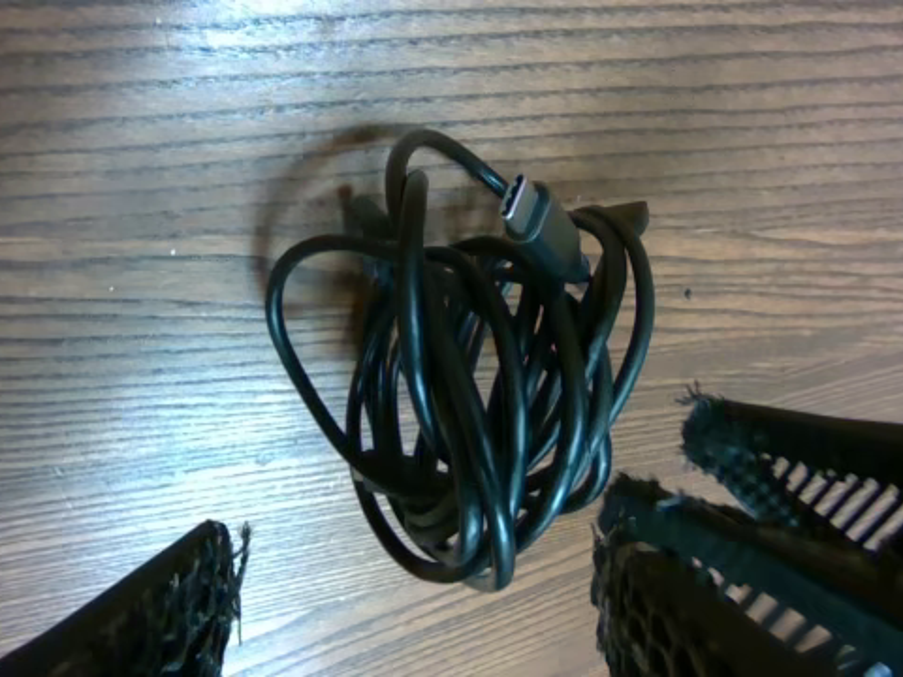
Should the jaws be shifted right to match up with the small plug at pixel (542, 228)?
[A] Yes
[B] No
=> [A] Yes
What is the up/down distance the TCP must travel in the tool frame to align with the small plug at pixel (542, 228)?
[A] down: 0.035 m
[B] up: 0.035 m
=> [B] up: 0.035 m
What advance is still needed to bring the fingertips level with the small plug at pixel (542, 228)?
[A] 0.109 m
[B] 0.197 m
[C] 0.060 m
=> [C] 0.060 m
